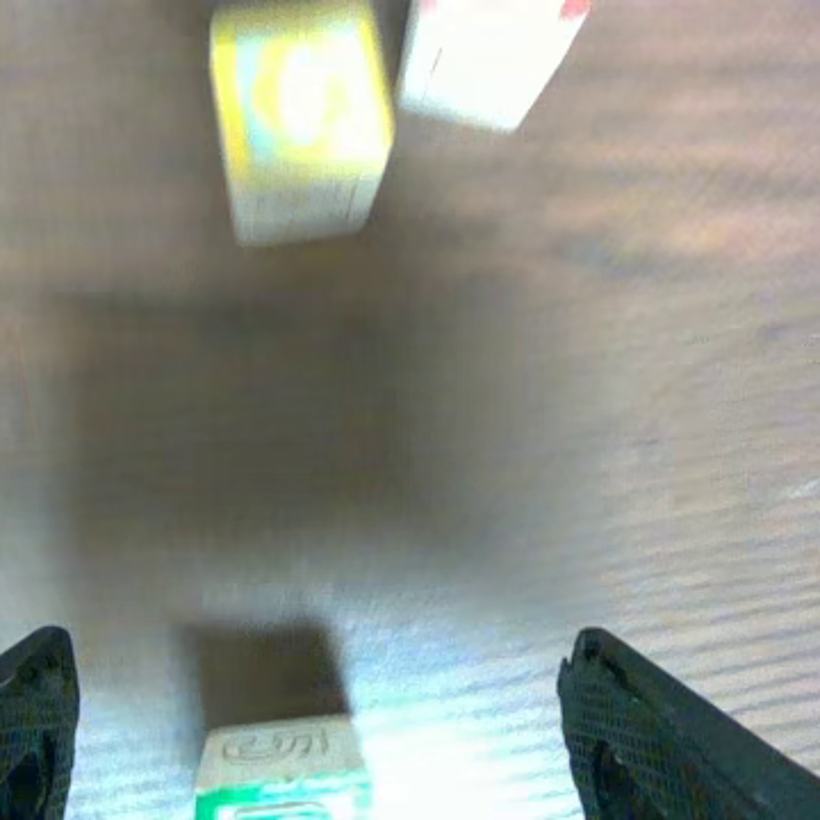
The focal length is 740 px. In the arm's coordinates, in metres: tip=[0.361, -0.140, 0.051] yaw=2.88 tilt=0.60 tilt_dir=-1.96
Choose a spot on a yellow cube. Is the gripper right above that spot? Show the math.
Yellow cube: at (301, 94)
Spot straight below the gripper: (286, 613)
Offset right in the picture ≈ 0.000 m
Offset up in the picture ≈ 0.096 m
Picture right, in the arm's axes = (cos(yaw), sin(yaw)) = (cos(2.88), sin(2.88)) = (-0.966, 0.259)
Picture up, in the arm's axes = (-sin(yaw), cos(yaw)) = (-0.259, -0.966)
Move = offset right × picture right + offset up × picture up = 0.000 × (-0.966, 0.259) + 0.096 × (-0.259, -0.966) = (-0.025, -0.093) m
New position = tip + move = (0.361, -0.140) + (-0.025, -0.093) = (0.336, -0.233) m
Distance to move = √((-0.025)² + (-0.093)²) = 0.096 m
Lined up (within 0.02 m)? 0.096 ≥ 0.02, so no
